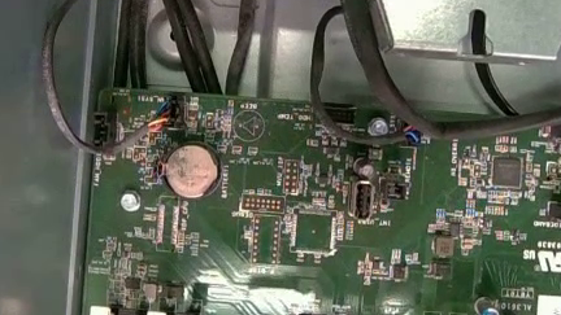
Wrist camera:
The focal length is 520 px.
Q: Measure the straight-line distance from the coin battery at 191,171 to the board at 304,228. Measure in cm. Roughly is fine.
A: 5 cm
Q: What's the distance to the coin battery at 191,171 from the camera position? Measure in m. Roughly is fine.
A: 0.20 m
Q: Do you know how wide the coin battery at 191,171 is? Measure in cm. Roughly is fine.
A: 2 cm
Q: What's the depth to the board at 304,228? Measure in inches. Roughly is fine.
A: 8 in
